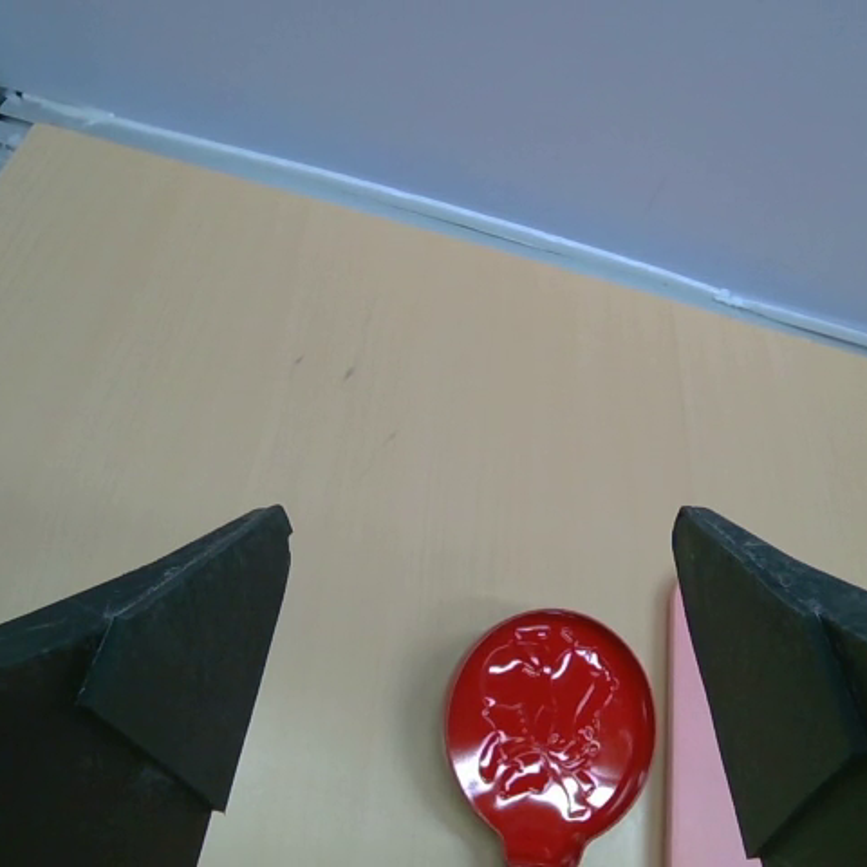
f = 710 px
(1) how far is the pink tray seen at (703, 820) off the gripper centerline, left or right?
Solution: Right: 111 mm
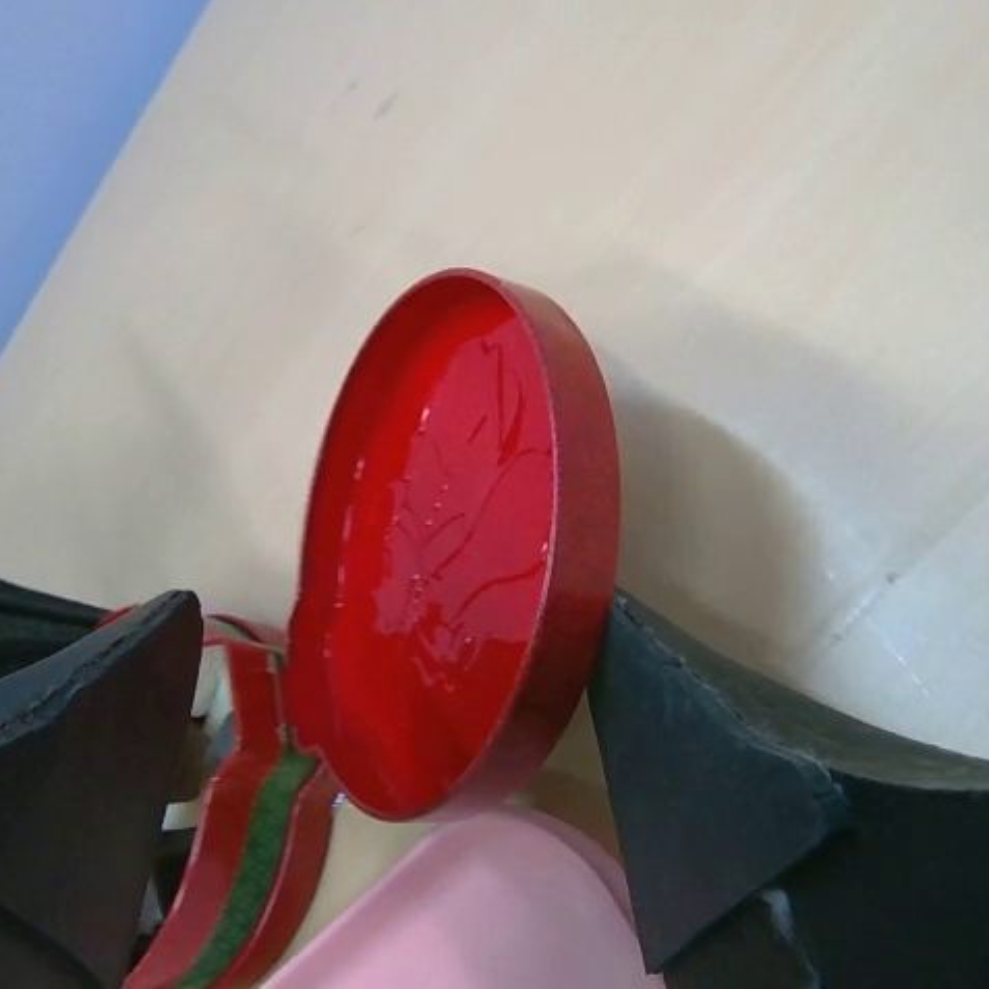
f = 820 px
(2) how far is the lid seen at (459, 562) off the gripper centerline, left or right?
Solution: Right: 14 mm
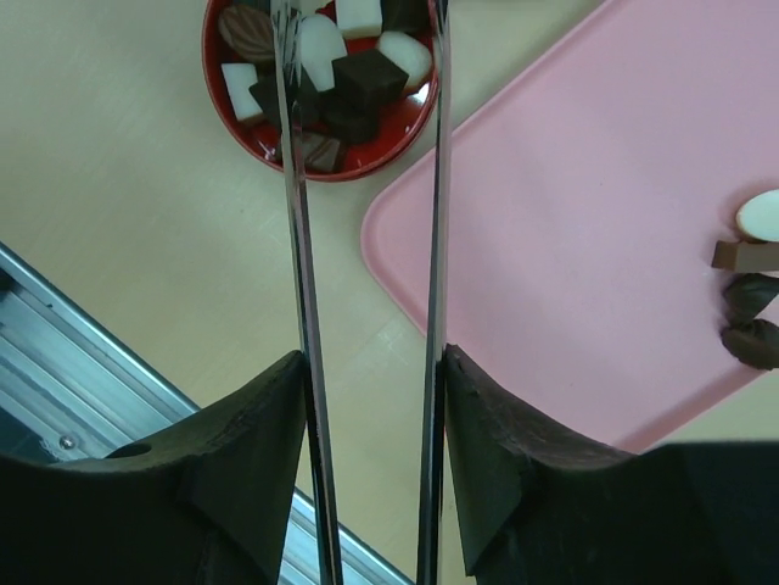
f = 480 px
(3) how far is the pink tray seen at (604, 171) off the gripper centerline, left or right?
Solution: Right: 121 mm
